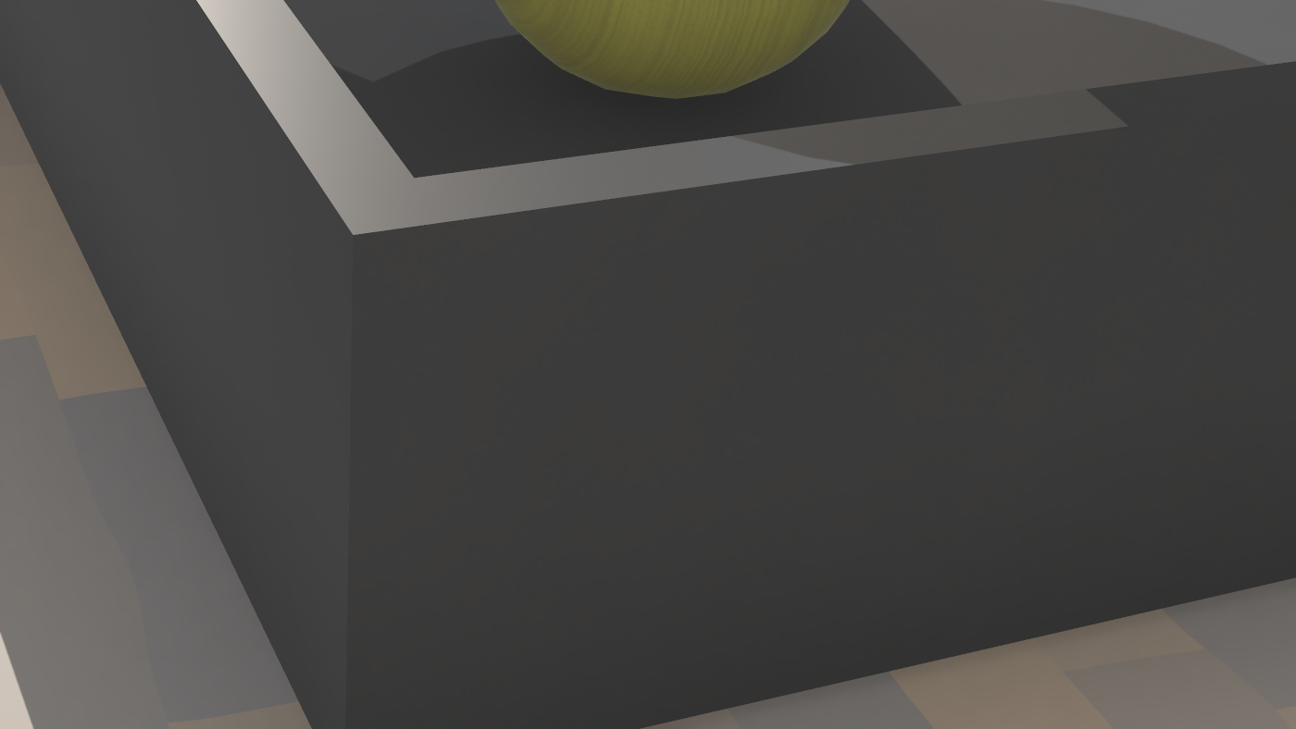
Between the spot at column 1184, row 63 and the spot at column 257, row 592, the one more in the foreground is the spot at column 257, row 592.
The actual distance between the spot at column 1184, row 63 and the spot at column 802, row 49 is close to 9.1 cm.
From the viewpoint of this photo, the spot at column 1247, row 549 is 33.3 cm away.
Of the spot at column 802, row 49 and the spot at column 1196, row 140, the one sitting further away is the spot at column 802, row 49.
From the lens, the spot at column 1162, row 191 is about 29.2 cm away.
